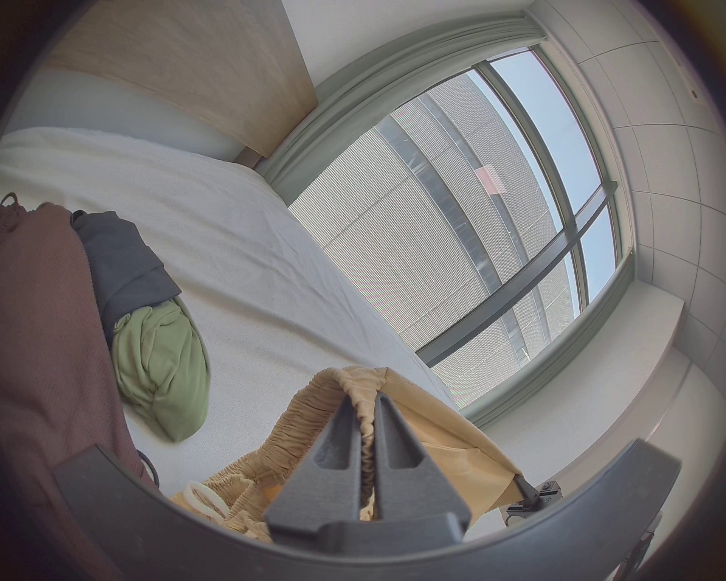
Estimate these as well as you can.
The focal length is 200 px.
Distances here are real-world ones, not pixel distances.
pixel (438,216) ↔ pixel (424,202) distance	5 inches
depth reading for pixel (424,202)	42 inches
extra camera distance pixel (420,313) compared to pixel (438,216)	9 inches
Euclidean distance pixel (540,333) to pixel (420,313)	46 inches
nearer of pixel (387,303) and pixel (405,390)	Pixel (405,390)
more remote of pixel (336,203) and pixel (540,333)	Pixel (540,333)
